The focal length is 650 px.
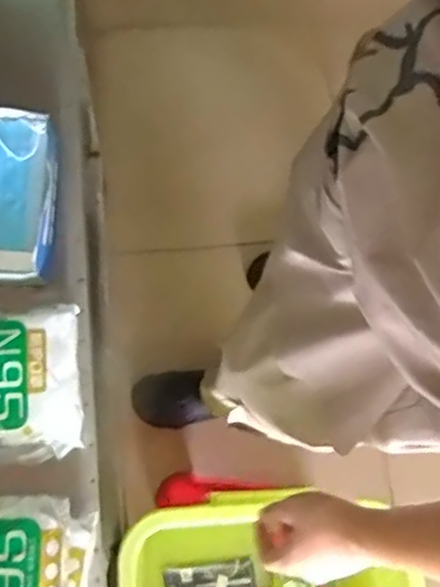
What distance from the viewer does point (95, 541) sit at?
67.5cm

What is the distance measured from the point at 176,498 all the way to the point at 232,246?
0.58 meters

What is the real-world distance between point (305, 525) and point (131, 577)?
0.33m

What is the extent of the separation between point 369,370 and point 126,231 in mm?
1033

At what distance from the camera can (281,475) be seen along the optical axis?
146.1cm

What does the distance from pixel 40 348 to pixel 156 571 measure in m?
0.58

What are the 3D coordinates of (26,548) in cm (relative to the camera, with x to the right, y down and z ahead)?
(-17.3, 22.6, 58.2)

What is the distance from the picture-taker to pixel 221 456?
1481 millimetres

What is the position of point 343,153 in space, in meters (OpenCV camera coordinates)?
(0.080, -0.093, 0.428)

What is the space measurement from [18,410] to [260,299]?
27.2 centimetres

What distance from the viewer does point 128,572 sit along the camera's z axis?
0.81 meters

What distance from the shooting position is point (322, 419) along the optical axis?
615 mm

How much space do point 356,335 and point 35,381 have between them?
0.32 m

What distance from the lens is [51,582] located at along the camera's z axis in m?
0.58

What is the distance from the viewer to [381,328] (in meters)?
0.45

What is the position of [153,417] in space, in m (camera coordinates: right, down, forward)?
(-0.152, 0.273, 1.459)

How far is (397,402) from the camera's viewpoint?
0.54 meters

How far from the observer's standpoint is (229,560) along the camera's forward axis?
1.08 meters
